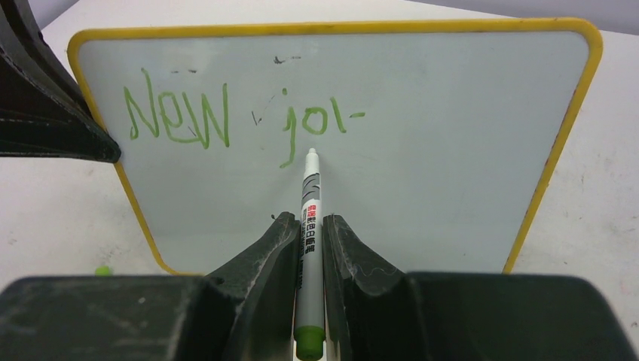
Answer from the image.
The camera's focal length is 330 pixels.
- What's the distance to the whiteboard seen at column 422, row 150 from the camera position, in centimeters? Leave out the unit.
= 21.0
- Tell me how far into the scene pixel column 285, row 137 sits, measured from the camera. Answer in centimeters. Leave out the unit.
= 21.8
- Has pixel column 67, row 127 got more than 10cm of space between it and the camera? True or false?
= true
